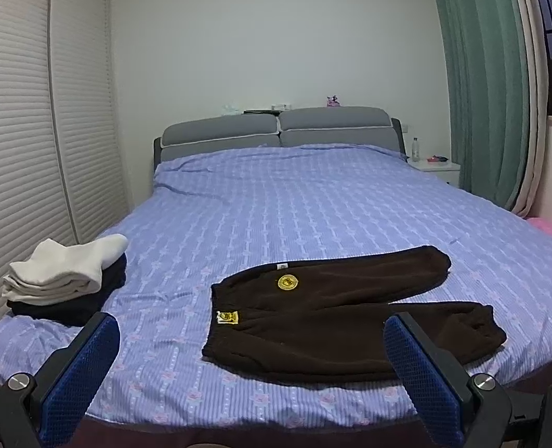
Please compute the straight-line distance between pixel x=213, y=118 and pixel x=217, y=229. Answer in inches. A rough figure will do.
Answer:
It comes to 61 inches.
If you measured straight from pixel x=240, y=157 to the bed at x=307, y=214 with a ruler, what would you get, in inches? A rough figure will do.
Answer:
Roughly 40 inches.
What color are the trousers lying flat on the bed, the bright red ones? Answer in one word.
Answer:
Brown
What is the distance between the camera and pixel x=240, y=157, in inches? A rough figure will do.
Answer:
That's 79 inches.
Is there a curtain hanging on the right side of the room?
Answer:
Yes, there is.
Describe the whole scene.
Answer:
A bedroom is seen from the foot of a large bed with a padded grey headboard and a patterned blue-purple sheet. A dark garment is spread out on the sheet, with folded white and black fabric stacked at the left. White slatted doors stand on the left, a small white bedside table and a curtain are on the right, and two gripper fingers reach in from the bottom corners.
